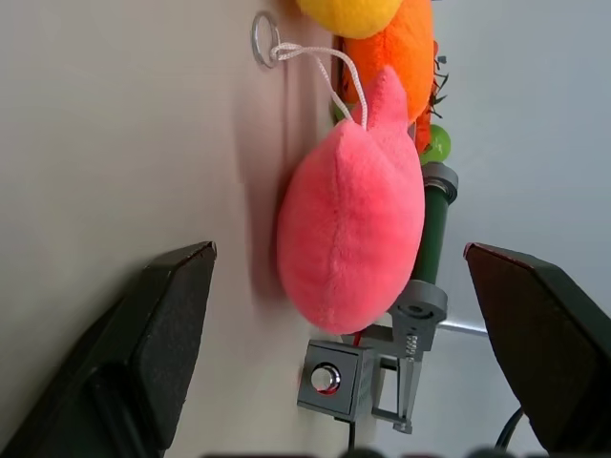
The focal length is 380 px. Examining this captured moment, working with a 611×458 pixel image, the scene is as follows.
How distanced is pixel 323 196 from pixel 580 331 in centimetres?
7.8

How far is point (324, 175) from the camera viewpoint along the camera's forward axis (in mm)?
122

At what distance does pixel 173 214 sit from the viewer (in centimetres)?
9.3

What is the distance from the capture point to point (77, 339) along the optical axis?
2.68 inches

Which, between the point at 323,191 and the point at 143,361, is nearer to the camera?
the point at 143,361

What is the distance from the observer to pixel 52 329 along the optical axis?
6.4cm

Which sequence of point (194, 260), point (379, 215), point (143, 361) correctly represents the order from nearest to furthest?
point (143, 361) → point (194, 260) → point (379, 215)

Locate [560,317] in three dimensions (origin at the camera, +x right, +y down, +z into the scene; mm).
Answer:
(45, 16, 66)

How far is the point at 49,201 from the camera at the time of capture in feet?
0.214

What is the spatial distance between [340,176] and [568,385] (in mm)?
76

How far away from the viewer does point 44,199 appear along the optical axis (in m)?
0.065

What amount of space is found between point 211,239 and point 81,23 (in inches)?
2.31

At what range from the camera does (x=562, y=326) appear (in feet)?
0.214

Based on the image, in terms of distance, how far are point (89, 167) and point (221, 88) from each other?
0.053m

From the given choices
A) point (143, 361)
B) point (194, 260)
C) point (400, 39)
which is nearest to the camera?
point (143, 361)

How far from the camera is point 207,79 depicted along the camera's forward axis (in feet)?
0.343

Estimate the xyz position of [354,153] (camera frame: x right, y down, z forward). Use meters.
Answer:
(0.015, -0.023, 0.114)

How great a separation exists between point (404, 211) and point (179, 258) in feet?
0.238

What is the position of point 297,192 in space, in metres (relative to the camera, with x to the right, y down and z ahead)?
(-0.003, -0.013, 0.132)

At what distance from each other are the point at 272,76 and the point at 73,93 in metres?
0.084

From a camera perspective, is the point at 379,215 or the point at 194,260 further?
the point at 379,215

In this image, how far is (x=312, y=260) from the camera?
5.06 inches
